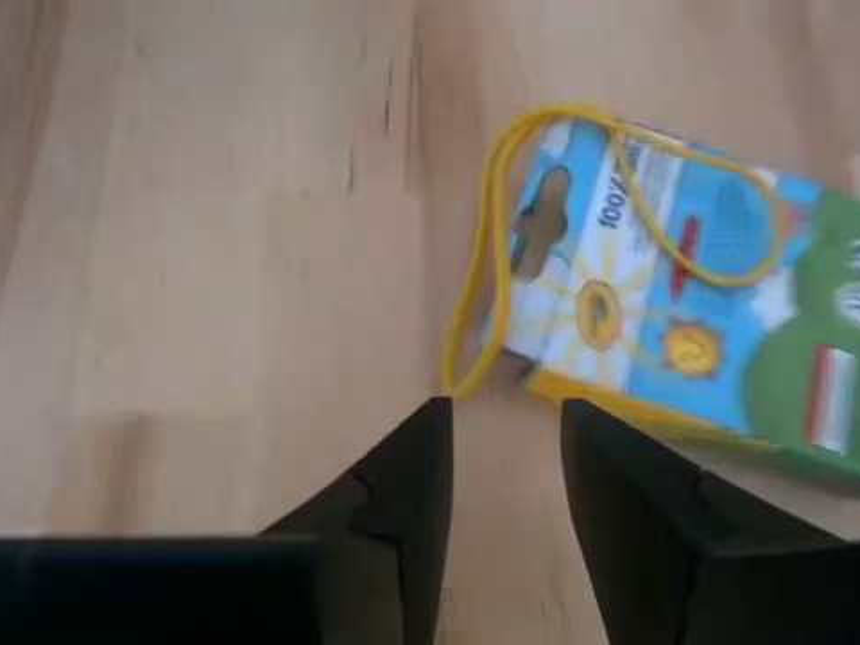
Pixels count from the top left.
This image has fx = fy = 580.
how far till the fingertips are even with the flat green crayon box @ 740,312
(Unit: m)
0.034 m
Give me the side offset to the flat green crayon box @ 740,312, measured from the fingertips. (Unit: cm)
right: 5.7 cm
